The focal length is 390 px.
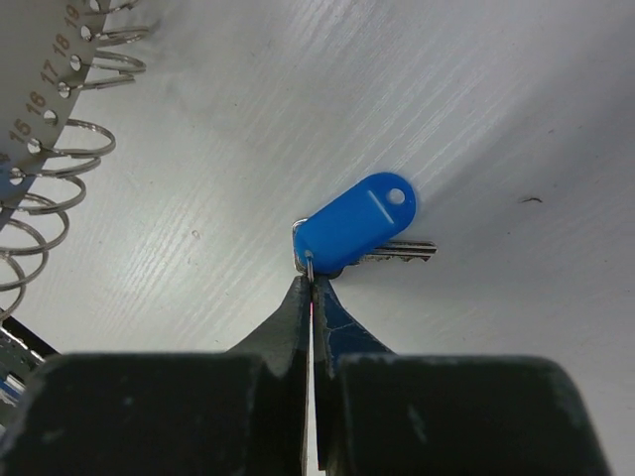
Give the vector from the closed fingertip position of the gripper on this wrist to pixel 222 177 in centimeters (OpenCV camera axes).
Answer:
(-3.4, -4.0, -0.3)

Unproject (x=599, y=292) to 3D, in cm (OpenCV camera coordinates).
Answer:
(9.2, 1.7, 12.4)

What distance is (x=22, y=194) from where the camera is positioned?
3.66 inches

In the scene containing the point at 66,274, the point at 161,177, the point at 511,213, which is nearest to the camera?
the point at 511,213

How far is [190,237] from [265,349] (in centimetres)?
9.8

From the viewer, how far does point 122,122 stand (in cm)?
14.8

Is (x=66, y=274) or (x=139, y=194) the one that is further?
(x=66, y=274)

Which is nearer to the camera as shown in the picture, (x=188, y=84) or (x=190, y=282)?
(x=188, y=84)

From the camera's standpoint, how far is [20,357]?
25.4 cm

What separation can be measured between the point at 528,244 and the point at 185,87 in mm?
127

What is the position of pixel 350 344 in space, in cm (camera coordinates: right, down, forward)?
(0.7, 2.2, 8.3)

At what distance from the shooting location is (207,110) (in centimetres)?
13.6

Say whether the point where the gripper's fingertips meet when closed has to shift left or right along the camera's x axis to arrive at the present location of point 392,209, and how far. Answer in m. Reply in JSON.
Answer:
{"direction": "right", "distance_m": 0.027}

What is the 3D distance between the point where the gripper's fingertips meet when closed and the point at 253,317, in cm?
4.2

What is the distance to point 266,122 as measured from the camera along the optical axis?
0.131m

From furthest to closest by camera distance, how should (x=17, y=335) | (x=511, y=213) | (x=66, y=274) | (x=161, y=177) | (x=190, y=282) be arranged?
(x=17, y=335)
(x=66, y=274)
(x=190, y=282)
(x=161, y=177)
(x=511, y=213)

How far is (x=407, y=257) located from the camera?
138mm

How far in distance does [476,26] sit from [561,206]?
0.191 feet

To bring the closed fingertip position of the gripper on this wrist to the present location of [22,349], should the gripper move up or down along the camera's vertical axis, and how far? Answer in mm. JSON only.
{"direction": "down", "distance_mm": 54}

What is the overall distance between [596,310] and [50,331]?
0.277 metres

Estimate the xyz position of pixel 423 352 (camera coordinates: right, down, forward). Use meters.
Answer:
(0.043, 0.046, 0.157)

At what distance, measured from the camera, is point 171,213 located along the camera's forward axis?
0.162 metres

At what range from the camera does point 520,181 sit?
0.117 m

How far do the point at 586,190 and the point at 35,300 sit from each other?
27.1 centimetres

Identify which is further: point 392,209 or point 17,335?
point 17,335

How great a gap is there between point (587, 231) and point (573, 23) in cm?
5.9

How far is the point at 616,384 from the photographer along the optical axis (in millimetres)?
137
